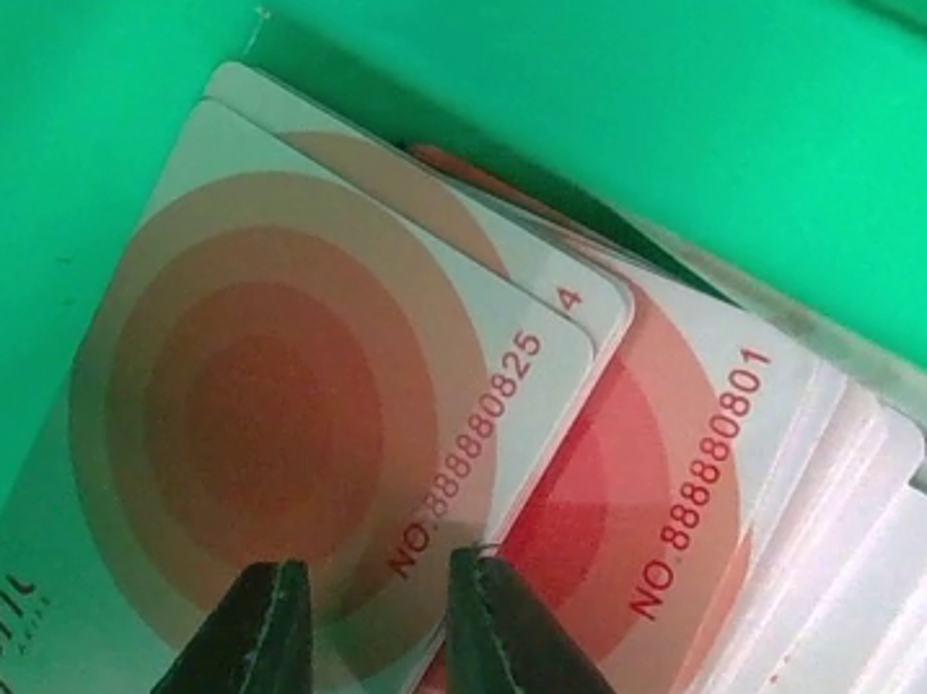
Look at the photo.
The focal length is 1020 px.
Q: What's the sideways correction so the jaws line up with the card near (x=306, y=381)?
A: 0.7 cm left.
Q: Find the gripper-frame vertical offset from the pointing axis to the card near (x=306, y=381).
A: 1.6 cm up.
Q: Forward gap along the gripper's pointing direction between gripper tips and the card near (x=306, y=381)?
A: 1.5 cm.
